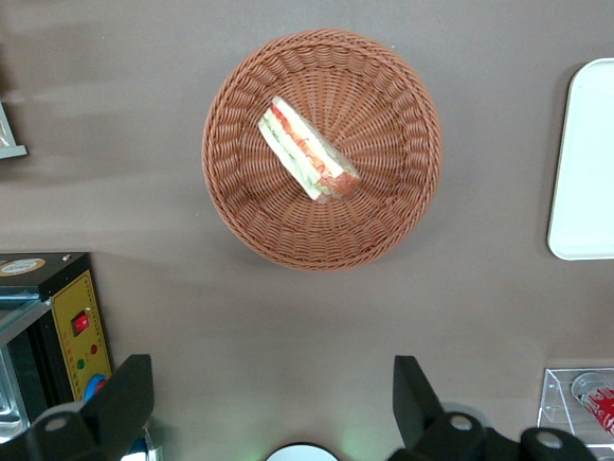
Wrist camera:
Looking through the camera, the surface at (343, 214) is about 0.570 m away.
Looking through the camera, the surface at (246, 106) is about 0.522 m away.
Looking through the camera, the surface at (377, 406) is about 0.680 m away.
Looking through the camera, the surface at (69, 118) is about 0.553 m away.
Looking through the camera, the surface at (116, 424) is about 0.121 m away.
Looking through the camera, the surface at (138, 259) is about 0.613 m away.
